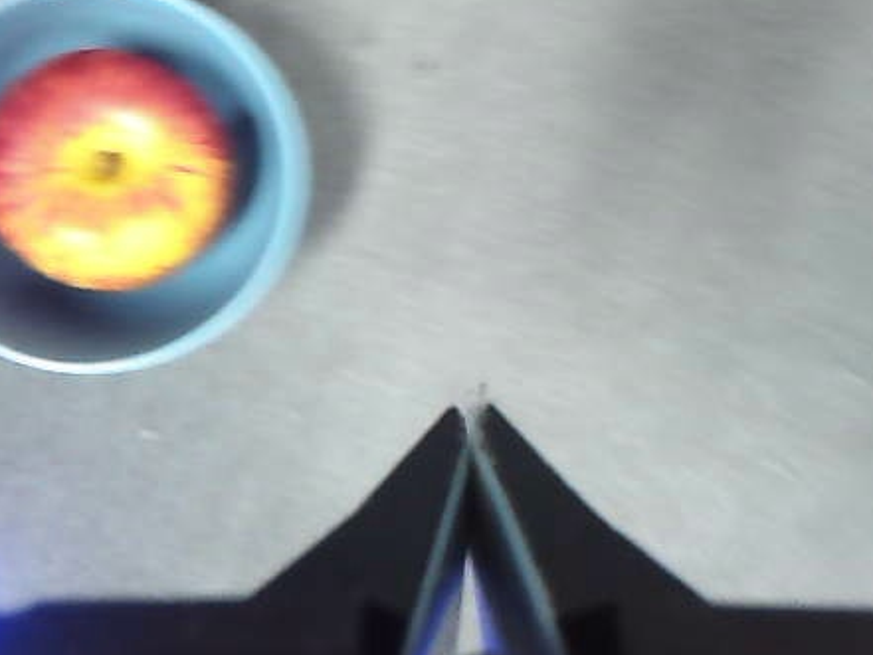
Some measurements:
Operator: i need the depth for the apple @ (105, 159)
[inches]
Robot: 10.6
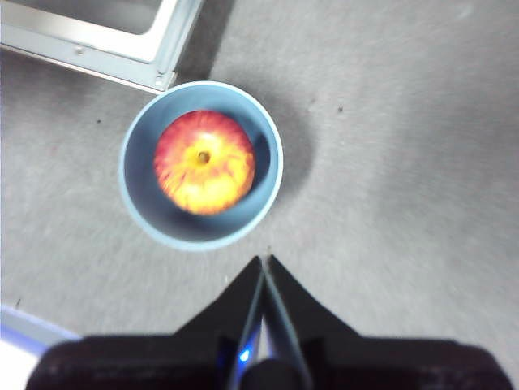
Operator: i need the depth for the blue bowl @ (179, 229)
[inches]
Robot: 11.1
